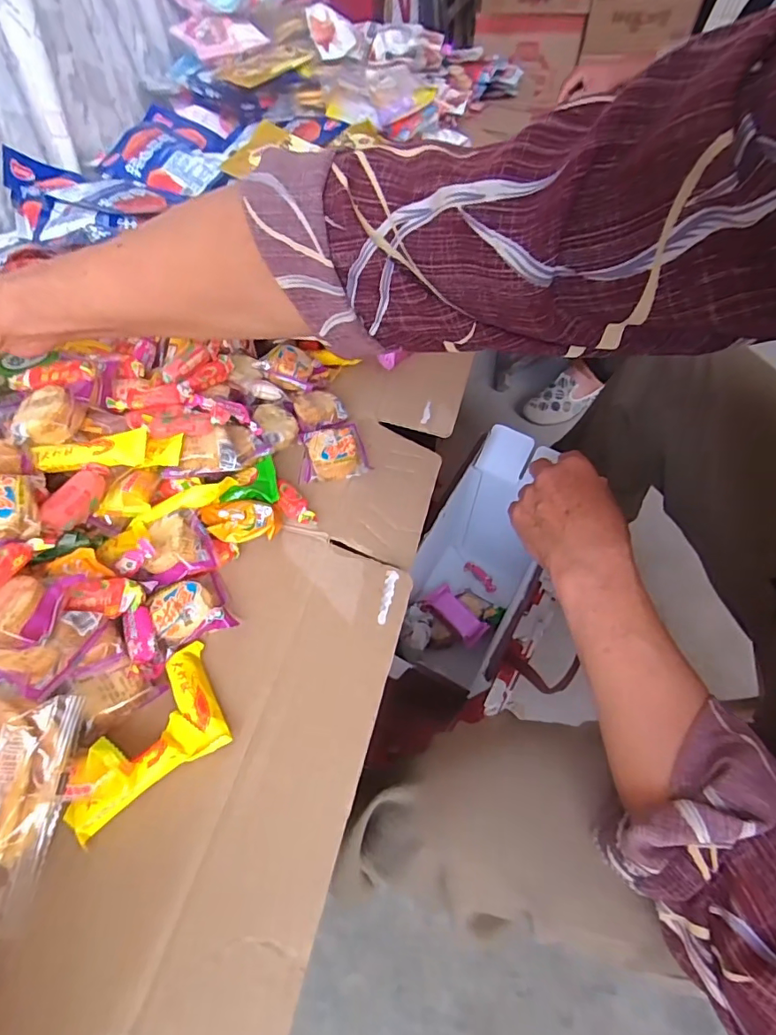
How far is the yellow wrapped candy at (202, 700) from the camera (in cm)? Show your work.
Edge pixels: (175, 653), (208, 755)
True size ~ 6.6 cm
Size in pixels = sqrt((208 - 175)**2 + (755 - 653)**2) = 107 px
Focal length ~ 510 px
Distance = focal length * true size / size in pixels = 510 * 6.6 / 107 = 31.5 cm
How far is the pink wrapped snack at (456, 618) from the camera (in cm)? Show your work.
Edge pixels: (431, 592), (480, 638)
True size ~ 9.1 cm
Size in pixels = sqrt((480 - 431)**2 + (638 - 592)**2) = 67 px
Distance = focal length * true size / size in pixels = 510 * 9.1 / 67 = 69.3 cm
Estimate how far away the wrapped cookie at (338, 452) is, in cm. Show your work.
Edge pixels: (303, 455), (365, 455)
True size ~ 5.3 cm
Size in pixels = 365 - 303 = 62 px
Distance = focal length * true size / size in pixels = 510 * 5.3 / 62 = 43.6 cm
